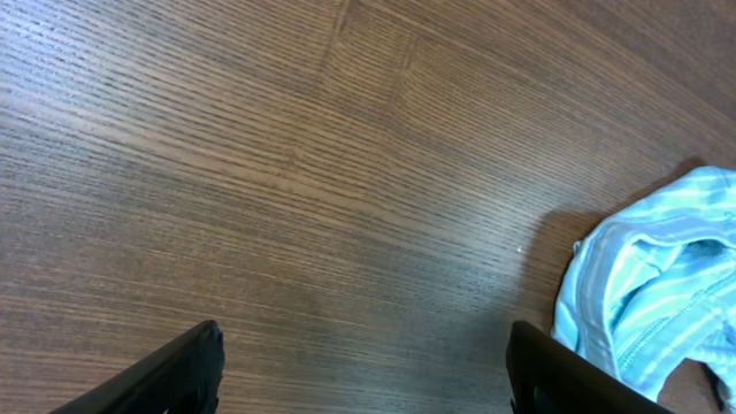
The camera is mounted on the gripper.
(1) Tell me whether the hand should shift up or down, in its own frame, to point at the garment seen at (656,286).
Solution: down
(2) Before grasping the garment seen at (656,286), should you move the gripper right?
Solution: yes
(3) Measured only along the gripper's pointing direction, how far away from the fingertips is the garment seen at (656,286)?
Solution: 122 millimeters
